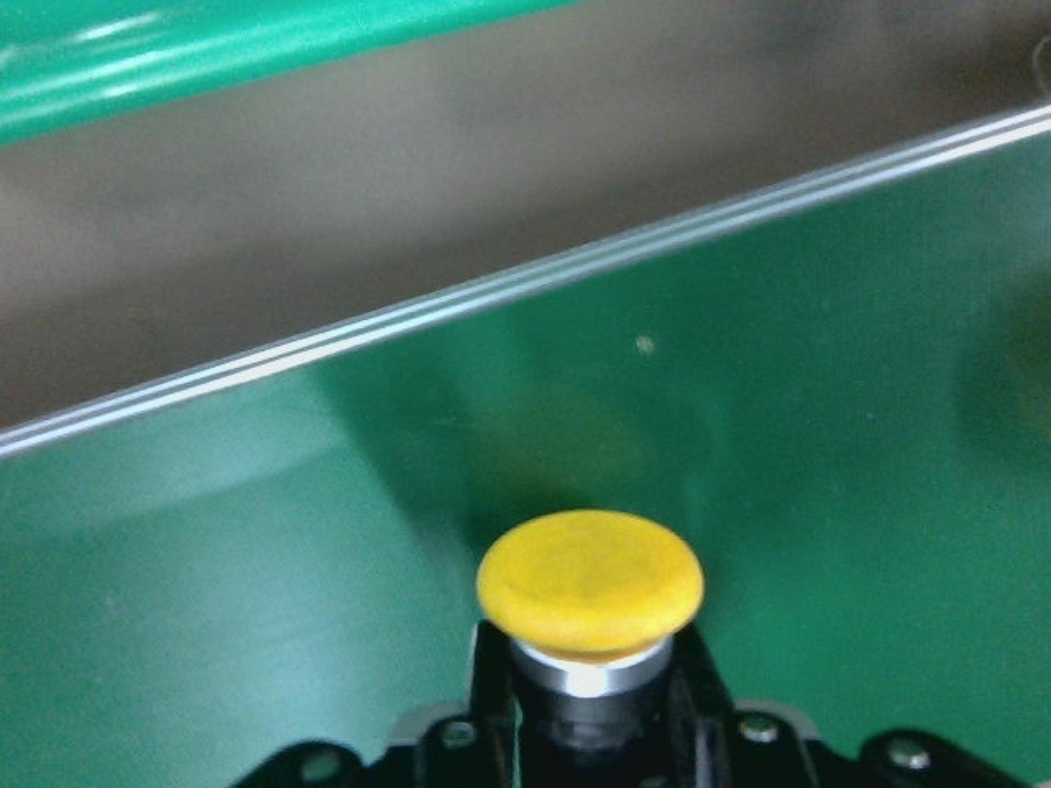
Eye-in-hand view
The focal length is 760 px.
Input: Determine whether the yellow mushroom-capped push-button is narrower than 90 millimetres. True or false?
Output: true
